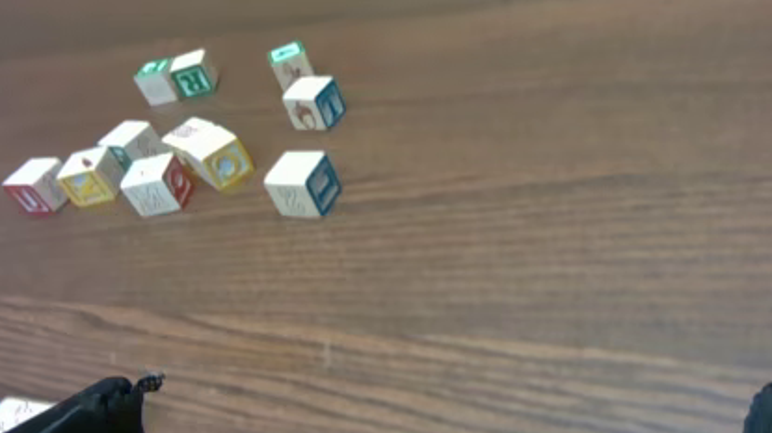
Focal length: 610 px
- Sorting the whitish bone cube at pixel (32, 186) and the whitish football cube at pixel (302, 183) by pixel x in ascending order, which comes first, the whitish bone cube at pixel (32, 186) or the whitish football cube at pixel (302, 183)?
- the whitish bone cube
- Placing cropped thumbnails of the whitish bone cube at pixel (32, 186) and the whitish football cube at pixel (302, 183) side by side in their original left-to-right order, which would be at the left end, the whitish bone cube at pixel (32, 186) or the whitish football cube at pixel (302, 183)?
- the whitish bone cube
